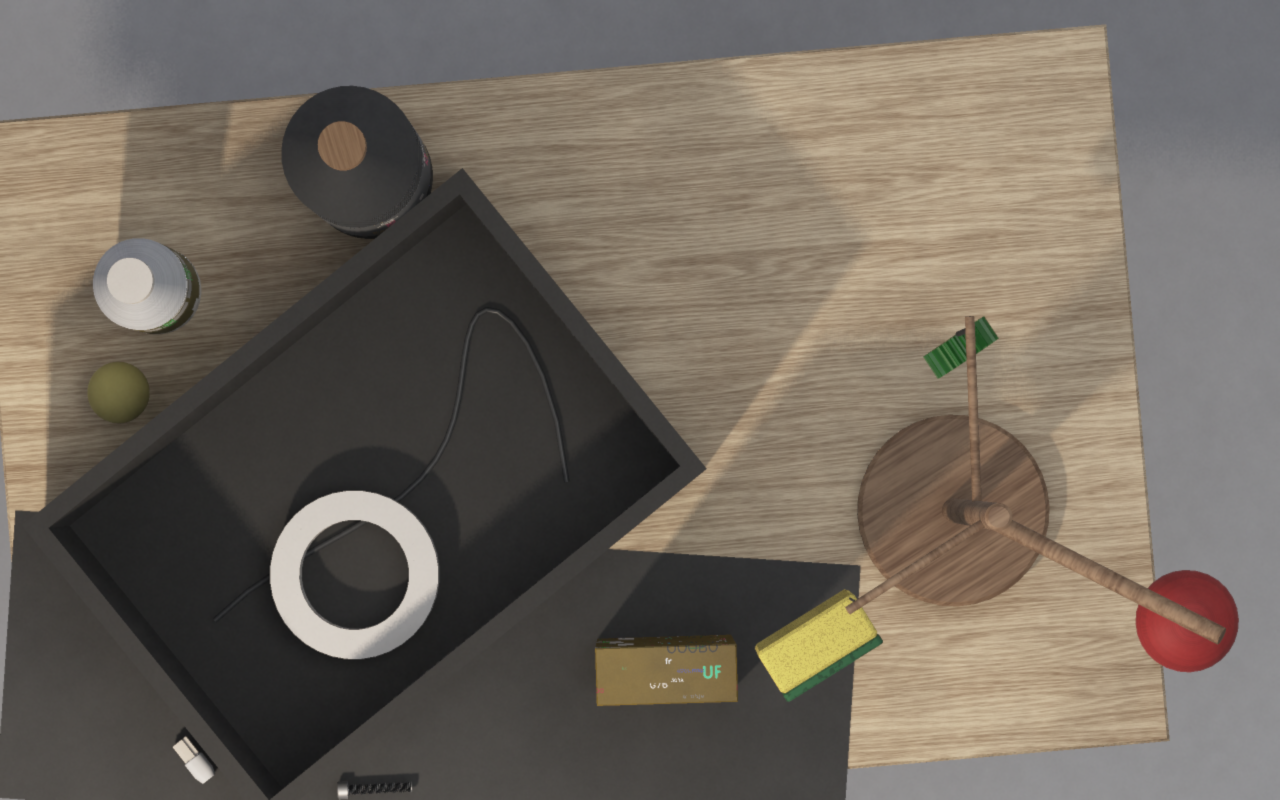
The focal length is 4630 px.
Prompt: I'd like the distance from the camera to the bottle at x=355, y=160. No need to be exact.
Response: 10 ft.

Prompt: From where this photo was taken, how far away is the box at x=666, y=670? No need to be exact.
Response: 10 ft.

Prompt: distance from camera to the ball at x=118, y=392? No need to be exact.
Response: 10 ft.

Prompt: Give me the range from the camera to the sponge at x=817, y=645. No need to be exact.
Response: 10 ft.

